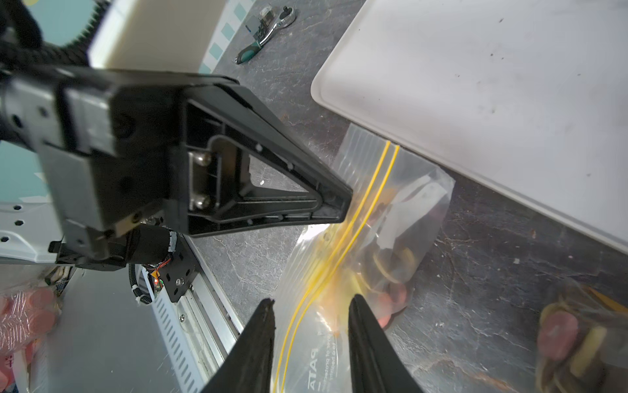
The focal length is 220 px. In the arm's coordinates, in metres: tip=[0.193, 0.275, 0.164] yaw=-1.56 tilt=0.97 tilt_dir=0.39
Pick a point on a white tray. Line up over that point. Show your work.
White tray: pixel (494, 84)
Where the gripper would land: (381, 303)
Error right in the image ~ 0.136 m
Error up in the image ~ 0.192 m
Image right, in the arm's axes = (cos(yaw), sin(yaw)) = (cos(-1.56), sin(-1.56)) = (0.011, -1.000)
Image up, in the arm's axes = (-sin(yaw), cos(yaw)) = (1.000, 0.011)
Move = error right * image right + error up * image up = 0.136 * (0.011, -1.000) + 0.192 * (1.000, 0.011) = (0.193, -0.134) m
Goal = tip + move = (0.193, 0.275) + (0.193, -0.134) = (0.386, 0.141) m
Distance to move = sqrt(0.193**2 + (-0.134)**2) = 0.235 m
Lined up already (within 0.02 m)? 0.235 >= 0.02, so no
